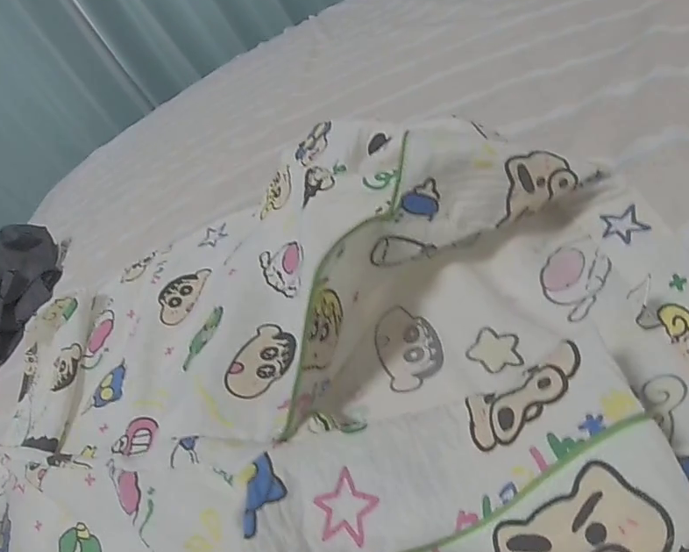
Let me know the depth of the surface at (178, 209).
around 53.9 centimetres

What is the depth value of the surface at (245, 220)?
around 39.6 centimetres

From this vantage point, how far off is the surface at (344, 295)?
around 21.3 centimetres

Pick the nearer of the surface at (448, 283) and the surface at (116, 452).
the surface at (448, 283)

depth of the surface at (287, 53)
around 87.9 centimetres

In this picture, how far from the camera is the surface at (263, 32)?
around 142.8 centimetres

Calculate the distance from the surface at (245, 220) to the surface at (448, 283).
around 23.1 centimetres

